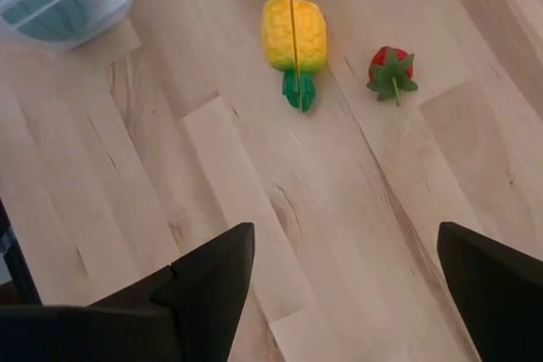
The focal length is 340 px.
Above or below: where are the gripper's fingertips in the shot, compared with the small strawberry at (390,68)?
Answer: below
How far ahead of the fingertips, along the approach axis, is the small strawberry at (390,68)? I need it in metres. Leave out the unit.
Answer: 0.151
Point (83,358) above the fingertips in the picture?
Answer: no
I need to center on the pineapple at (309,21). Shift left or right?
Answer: left
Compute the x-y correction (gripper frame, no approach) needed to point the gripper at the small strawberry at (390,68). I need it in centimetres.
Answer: right 3.8, up 4.5
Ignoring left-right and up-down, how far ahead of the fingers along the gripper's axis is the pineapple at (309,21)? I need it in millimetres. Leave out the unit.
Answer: 163
